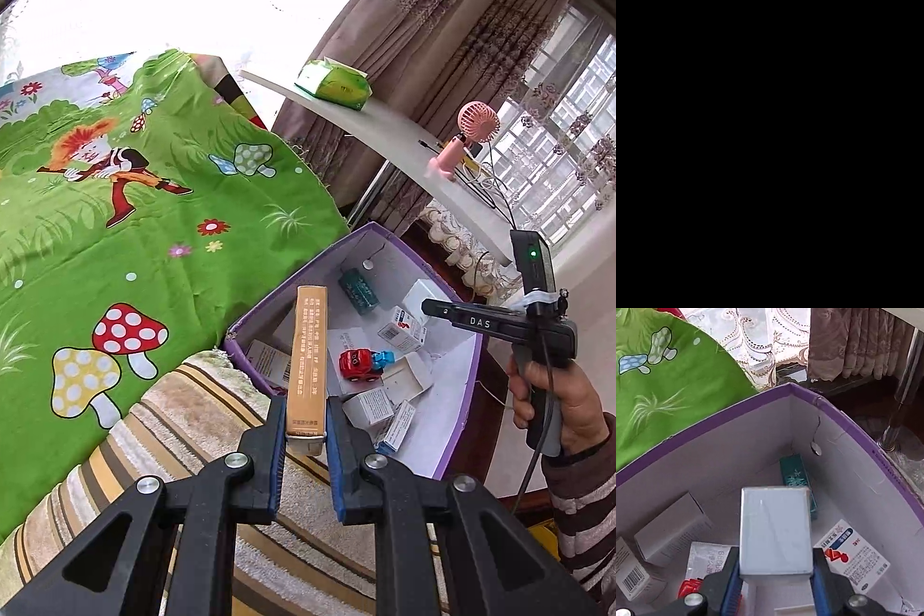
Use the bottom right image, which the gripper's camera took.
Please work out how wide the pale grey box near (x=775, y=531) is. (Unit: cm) Around 3 cm, I'd say.
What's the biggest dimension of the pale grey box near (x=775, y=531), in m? Around 0.05 m long.
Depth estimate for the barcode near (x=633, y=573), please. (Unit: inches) Depth: 8 in.
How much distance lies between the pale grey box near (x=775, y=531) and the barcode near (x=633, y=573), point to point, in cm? 20 cm
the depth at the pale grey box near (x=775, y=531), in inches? Somewhere near 4 in.
